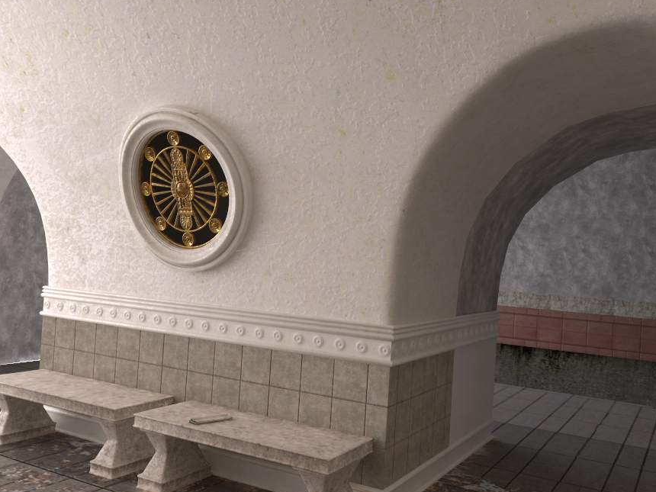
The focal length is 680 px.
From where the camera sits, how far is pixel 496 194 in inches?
217

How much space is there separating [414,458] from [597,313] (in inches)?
302

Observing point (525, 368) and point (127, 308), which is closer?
point (127, 308)

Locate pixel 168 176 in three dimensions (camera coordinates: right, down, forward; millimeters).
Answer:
(-1187, -518, 5011)

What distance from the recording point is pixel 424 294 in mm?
4795

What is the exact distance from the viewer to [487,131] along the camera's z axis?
171 inches

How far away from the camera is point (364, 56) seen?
393 cm

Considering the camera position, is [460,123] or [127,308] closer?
[460,123]

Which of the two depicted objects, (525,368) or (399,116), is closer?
(399,116)

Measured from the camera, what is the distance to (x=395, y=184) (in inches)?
165

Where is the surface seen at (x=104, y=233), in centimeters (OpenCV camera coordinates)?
(-184, -10, 551)

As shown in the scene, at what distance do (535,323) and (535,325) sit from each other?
3 centimetres

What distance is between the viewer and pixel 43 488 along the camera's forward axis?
440 cm

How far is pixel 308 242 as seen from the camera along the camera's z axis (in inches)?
180

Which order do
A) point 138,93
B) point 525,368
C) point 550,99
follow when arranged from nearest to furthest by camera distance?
point 550,99 < point 138,93 < point 525,368

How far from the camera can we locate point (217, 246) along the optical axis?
4.84 meters

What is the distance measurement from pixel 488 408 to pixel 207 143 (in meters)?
3.69

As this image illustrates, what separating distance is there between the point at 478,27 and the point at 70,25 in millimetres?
2892

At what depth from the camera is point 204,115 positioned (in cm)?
466

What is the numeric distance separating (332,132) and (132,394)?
2.53 meters

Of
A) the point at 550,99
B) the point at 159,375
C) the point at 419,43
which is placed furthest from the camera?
the point at 159,375

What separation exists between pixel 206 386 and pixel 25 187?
4853 mm

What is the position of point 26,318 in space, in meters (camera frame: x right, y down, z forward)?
(-4.01, 0.96, 8.85)
